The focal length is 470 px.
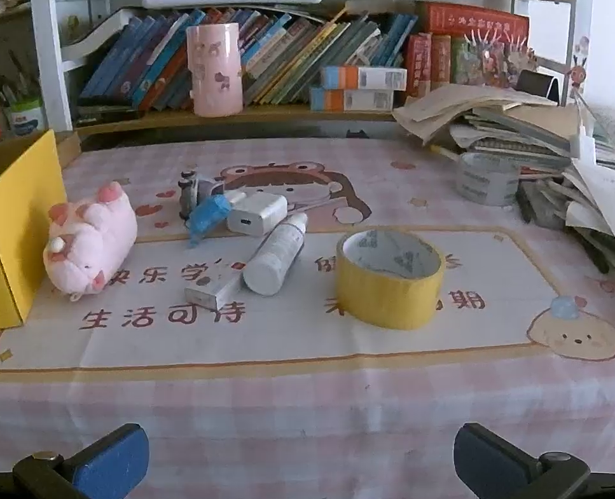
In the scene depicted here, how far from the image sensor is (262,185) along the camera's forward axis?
0.600 metres

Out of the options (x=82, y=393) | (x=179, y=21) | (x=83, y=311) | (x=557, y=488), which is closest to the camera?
(x=557, y=488)

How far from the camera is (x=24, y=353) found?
0.317m

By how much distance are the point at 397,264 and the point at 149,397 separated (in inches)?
9.29

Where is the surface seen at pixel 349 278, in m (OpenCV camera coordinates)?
(0.031, 0.021, 0.355)

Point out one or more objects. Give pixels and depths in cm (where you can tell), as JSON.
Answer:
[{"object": "yellow tape roll", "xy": [390, 277]}, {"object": "small white box", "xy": [211, 290], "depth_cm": 36.6}, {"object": "blue toy", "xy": [205, 217], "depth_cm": 45.5}, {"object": "grey tape roll", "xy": [488, 178], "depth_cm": 55.2}, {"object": "pink plush pig", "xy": [90, 245], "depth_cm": 36.1}, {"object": "white bottle", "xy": [275, 261], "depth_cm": 37.6}]

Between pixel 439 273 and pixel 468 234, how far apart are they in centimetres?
17.1

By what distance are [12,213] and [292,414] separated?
0.944 feet

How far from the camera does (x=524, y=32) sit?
80.3cm

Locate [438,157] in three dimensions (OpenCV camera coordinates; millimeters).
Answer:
(204, -147, 721)

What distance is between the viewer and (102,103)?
2.680ft

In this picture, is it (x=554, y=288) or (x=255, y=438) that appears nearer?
(x=255, y=438)

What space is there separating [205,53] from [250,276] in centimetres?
51.0

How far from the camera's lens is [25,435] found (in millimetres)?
290

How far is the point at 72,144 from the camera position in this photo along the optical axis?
0.747 meters

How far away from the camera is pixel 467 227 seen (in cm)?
50.4

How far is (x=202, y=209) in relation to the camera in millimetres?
459

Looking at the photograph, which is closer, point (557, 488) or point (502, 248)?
point (557, 488)
